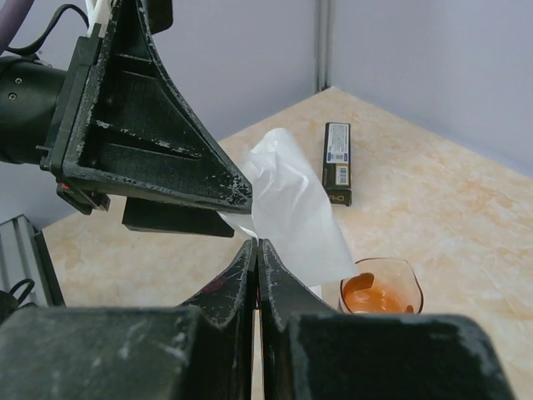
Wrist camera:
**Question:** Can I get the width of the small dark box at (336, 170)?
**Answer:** My estimate is 4.6 centimeters.

